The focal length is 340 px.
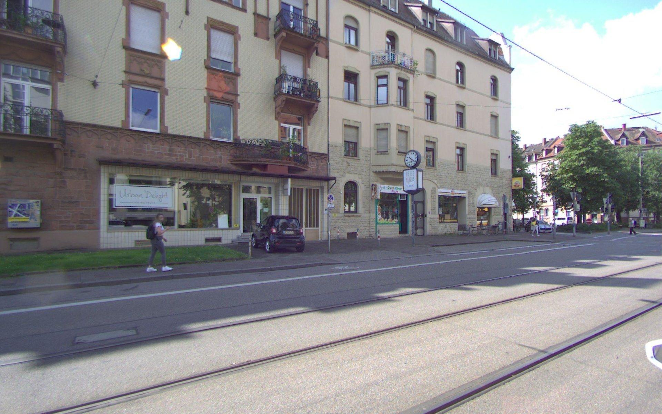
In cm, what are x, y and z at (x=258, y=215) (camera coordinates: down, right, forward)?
(34, -419, 1901)

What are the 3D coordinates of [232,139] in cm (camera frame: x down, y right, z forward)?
(-344, -521, 1752)

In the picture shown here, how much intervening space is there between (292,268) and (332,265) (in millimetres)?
1309

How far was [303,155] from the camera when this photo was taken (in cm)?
1995

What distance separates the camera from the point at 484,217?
31129mm

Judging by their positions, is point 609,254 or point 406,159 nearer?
point 609,254

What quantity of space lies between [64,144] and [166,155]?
372 centimetres

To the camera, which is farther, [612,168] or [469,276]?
[612,168]

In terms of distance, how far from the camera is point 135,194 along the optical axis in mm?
15066

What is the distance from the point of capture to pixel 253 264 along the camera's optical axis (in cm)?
1104

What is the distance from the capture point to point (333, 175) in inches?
803

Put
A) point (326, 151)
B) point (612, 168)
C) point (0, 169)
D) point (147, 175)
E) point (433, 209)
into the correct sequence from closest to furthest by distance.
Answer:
point (0, 169) < point (147, 175) < point (326, 151) < point (433, 209) < point (612, 168)

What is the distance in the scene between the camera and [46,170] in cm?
1338

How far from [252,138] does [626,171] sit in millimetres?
50449

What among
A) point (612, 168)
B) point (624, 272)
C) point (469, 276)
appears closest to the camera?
point (469, 276)

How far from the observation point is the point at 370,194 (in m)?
22.6

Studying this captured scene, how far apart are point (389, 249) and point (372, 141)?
29.7 ft

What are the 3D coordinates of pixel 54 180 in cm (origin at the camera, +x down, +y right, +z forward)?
(-109, -1112, 1352)

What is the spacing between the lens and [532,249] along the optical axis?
53.5ft

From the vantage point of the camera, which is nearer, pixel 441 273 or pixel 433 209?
pixel 441 273

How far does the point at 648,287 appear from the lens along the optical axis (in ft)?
23.3

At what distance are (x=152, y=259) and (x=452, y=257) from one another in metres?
10.5

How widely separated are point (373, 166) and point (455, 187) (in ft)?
30.1
